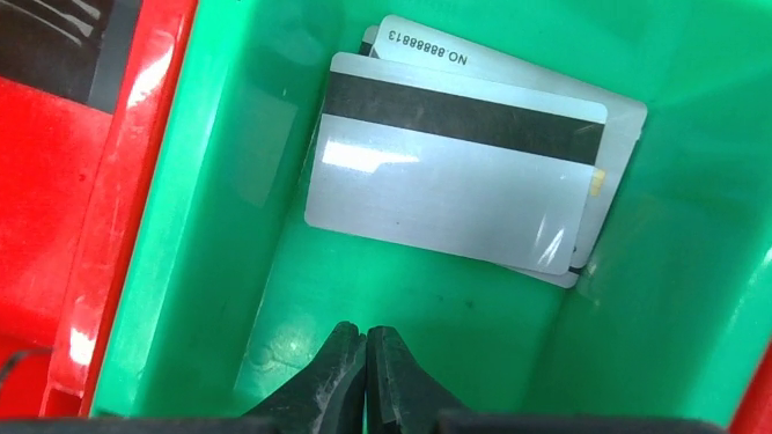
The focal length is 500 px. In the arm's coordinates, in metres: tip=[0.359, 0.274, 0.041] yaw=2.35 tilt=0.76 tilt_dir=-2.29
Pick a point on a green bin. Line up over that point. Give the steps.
Green bin: at (234, 149)
Where the gripper would land: (366, 336)
Offset right in the picture ≈ -0.025 m
Offset up in the picture ≈ 0.049 m
Picture right, in the arm's axes = (cos(yaw), sin(yaw)) = (cos(2.35), sin(2.35)) = (-0.703, 0.711)
Picture up, in the arm's axes = (-sin(yaw), cos(yaw)) = (-0.711, -0.703)
Move = offset right × picture right + offset up × picture up = -0.025 × (-0.703, 0.711) + 0.049 × (-0.711, -0.703) = (-0.017, -0.052) m
Goal = tip + move = (0.359, 0.274) + (-0.017, -0.052) = (0.342, 0.222) m
Distance to move = √((-0.017)² + (-0.052)²) = 0.055 m
Lined up before moving (within 0.02 m)? 0.055 ≥ 0.02, so no
